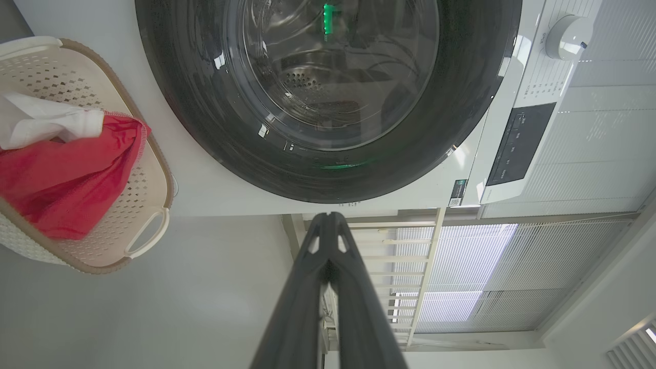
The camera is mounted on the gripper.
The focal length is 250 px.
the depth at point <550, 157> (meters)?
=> about 1.425 m
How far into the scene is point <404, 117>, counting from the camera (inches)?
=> about 15.8 in
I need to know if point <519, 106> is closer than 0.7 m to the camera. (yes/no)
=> yes
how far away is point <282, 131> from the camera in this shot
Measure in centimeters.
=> about 44.6 cm
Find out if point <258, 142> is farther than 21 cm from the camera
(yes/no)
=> yes
